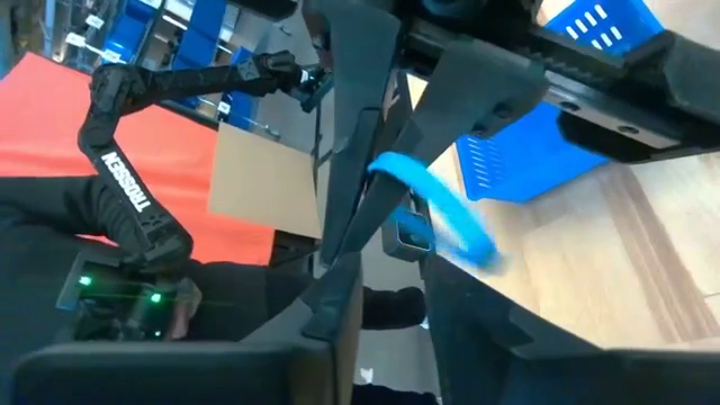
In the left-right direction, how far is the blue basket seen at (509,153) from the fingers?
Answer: Right by 12.7 centimeters.
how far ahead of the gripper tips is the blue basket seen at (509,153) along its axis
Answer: Approximately 23.8 centimeters.
